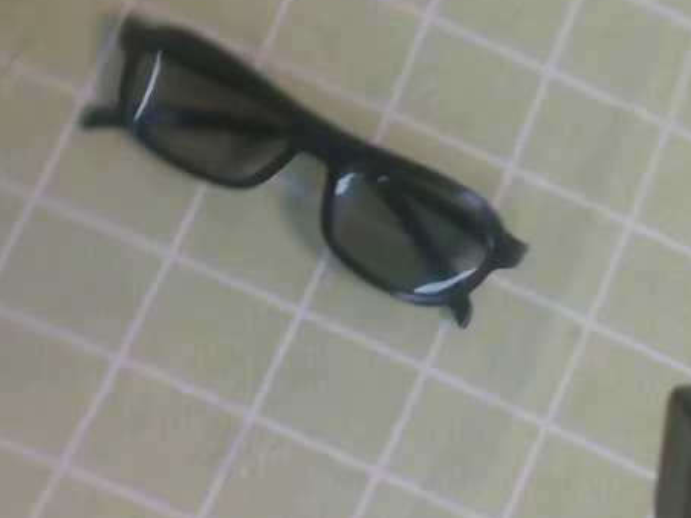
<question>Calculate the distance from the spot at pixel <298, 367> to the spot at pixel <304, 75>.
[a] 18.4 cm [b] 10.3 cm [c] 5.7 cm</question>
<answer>[b]</answer>
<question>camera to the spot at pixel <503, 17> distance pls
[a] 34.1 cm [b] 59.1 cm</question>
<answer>[a]</answer>
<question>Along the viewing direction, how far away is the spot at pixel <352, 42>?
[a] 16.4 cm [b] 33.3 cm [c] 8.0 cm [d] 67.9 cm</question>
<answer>[b]</answer>
